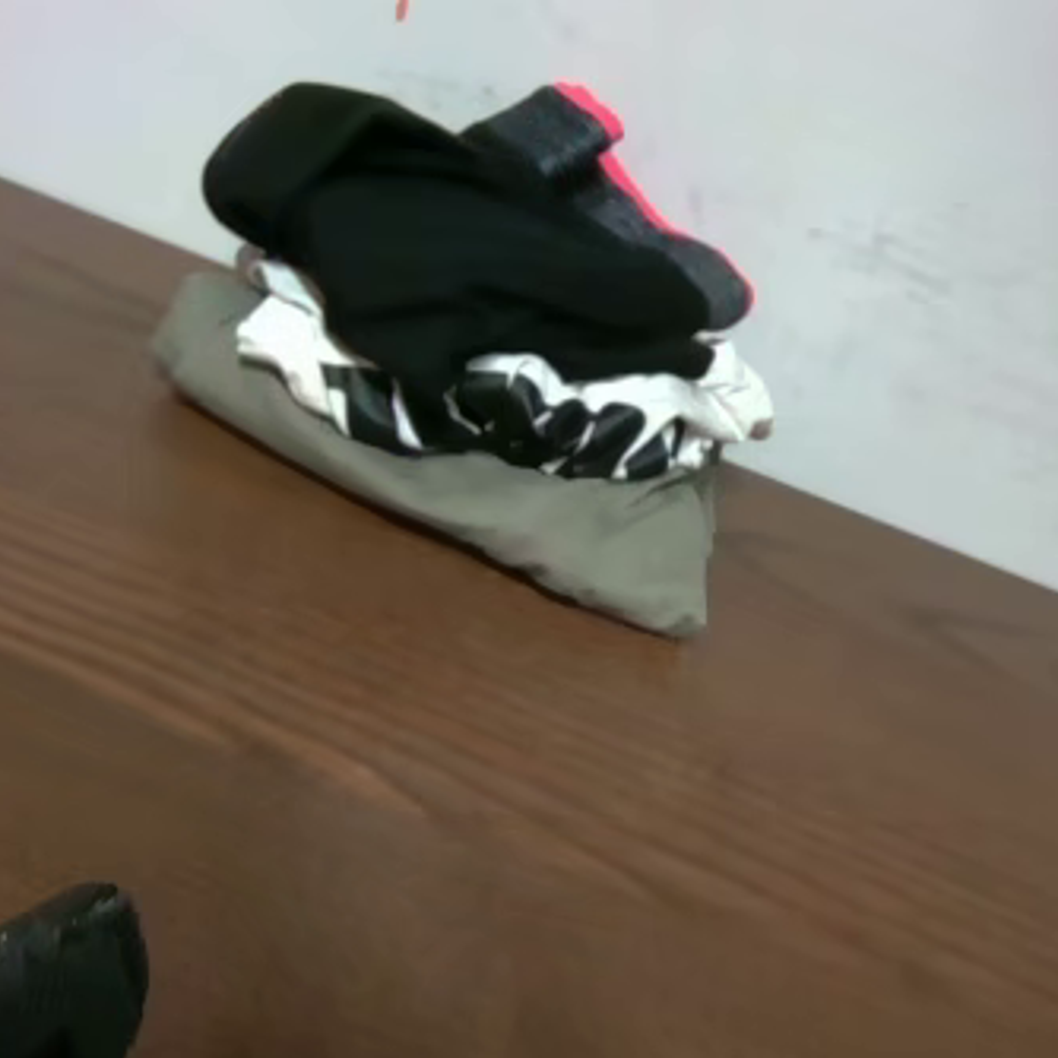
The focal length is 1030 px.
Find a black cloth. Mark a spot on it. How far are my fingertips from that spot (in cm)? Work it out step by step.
Where the fingertips would meet: at (621, 936), depth ≈ 9.5 cm
Black cloth: at (457, 267), depth ≈ 41.9 cm
Forward = object depth - fingertip depth = 41.9 - 9.5 = 32.4 cm
Right of the fingertips ≈ -7.0 cm
Down from the fingertips ≈ -15.8 cm
Total distance = √(forward² + right² + down²) = √(32.4² + (-7.0)² + (-15.8)²) = 36.7 cm
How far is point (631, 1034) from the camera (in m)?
0.28
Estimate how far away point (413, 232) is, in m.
0.42
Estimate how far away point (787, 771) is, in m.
0.40
